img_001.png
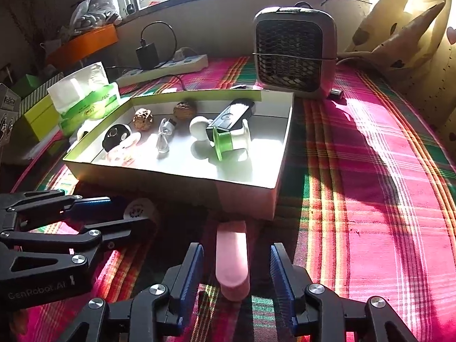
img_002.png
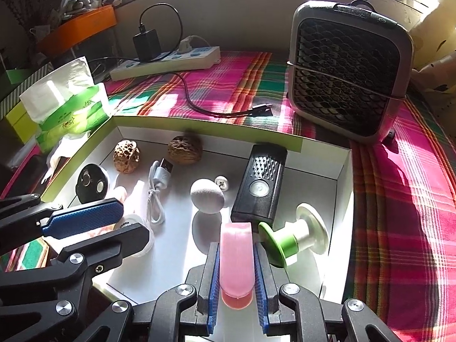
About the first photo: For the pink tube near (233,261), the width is 17 millimeters.
